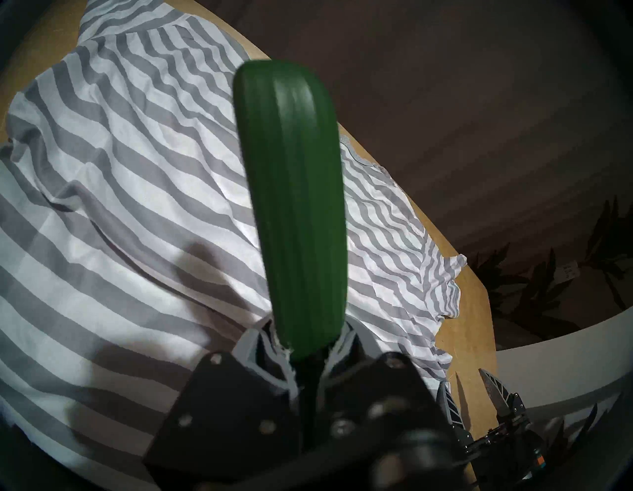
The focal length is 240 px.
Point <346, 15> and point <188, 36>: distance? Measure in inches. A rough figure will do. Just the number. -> 28
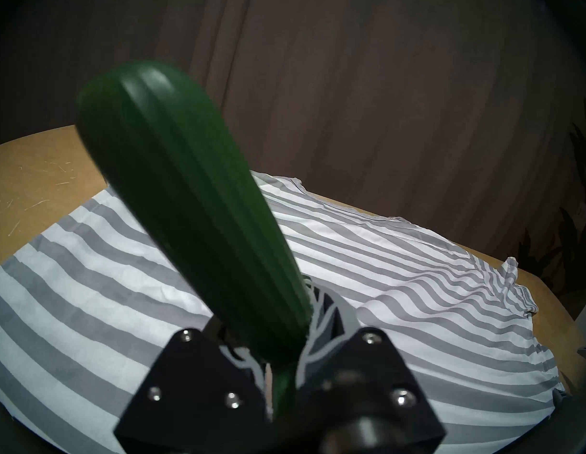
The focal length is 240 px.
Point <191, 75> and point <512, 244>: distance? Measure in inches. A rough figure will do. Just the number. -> 68
